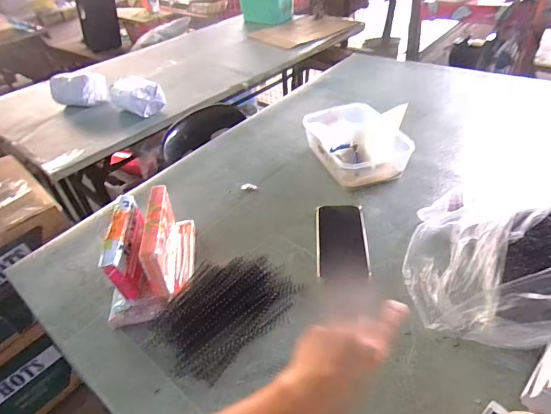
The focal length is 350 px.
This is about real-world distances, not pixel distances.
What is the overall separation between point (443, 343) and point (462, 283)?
92mm

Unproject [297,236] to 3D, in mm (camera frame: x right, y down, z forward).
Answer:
(38, 52, 619)

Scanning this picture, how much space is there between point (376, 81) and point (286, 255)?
765 millimetres

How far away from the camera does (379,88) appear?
1065 mm

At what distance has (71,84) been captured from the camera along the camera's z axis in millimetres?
1573

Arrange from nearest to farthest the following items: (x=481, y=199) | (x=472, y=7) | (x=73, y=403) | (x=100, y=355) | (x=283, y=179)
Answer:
(x=100, y=355), (x=481, y=199), (x=283, y=179), (x=73, y=403), (x=472, y=7)

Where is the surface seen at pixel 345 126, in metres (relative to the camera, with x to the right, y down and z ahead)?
(0.161, -0.185, 0.810)

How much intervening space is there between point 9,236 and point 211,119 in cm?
71.2

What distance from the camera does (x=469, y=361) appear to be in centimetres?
43.2

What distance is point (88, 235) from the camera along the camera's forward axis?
70.2 centimetres

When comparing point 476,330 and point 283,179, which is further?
point 283,179

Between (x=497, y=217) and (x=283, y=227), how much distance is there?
0.339 m

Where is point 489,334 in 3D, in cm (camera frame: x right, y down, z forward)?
(26.5, 15.8, 43.7)

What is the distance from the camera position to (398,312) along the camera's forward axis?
36.0 cm

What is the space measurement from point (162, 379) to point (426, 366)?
332mm

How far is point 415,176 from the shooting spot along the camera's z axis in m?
0.724

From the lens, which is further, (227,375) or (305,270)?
(305,270)

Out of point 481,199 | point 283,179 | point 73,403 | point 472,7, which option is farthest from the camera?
point 472,7

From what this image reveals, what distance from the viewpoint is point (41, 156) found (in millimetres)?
1334

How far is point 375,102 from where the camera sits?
985 mm

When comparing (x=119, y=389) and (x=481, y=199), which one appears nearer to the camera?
(x=119, y=389)

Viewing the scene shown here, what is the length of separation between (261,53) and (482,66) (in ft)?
3.755

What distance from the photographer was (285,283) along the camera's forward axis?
54.1cm
